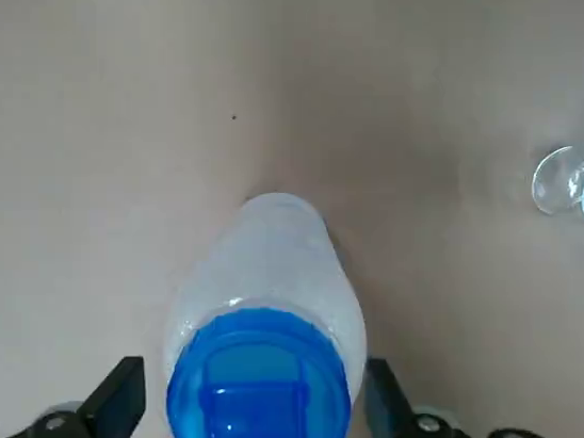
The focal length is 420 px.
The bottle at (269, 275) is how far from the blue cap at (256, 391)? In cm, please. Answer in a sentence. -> My estimate is 5.0 centimetres.
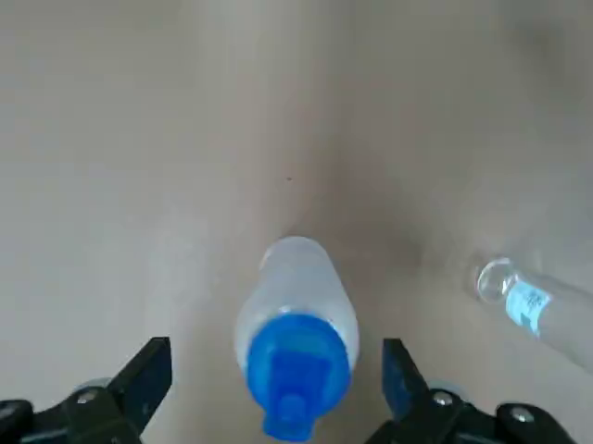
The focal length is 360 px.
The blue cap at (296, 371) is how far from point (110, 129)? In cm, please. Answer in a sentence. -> My estimate is 39.7 centimetres.
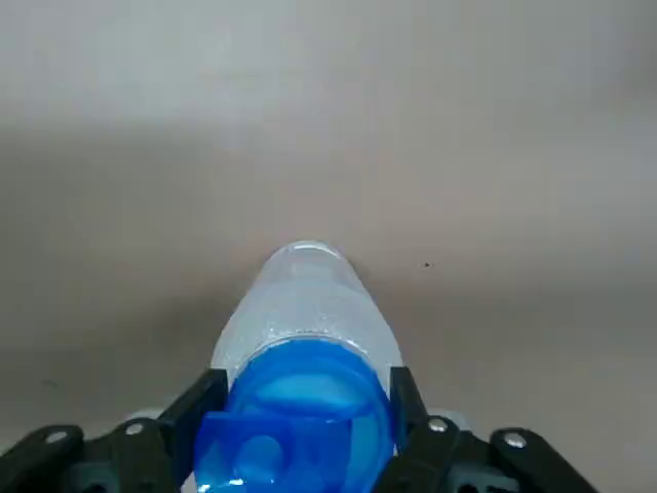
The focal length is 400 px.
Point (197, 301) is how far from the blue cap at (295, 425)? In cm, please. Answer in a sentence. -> My estimate is 27.6 centimetres.
